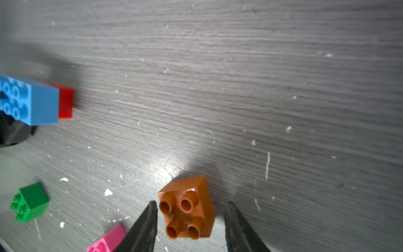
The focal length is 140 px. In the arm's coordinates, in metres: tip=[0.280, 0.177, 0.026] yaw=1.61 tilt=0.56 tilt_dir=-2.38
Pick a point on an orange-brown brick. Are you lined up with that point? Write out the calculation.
Orange-brown brick: pixel (187, 213)
Going straight down, the gripper lands at: (195, 207)
Offset right in the image ≈ -0.003 m
Offset up in the image ≈ -0.003 m
Image right, in the arm's axes = (cos(yaw), sin(yaw)) = (cos(1.61), sin(1.61)) = (-0.039, 0.999)
Image up, in the arm's axes = (-sin(yaw), cos(yaw)) = (-0.999, -0.039)
Move = offset right · image right + offset up · image up = -0.003 · (-0.039, 0.999) + (-0.003) · (-0.999, -0.039) = (0.003, -0.003) m
Goal = tip + move = (0.280, 0.177) + (0.003, -0.003) = (0.283, 0.174) m
Distance to move = √(0.003² + (-0.003)²) = 0.004 m
Lined up (within 0.02 m)? 0.004 < 0.02, so yes
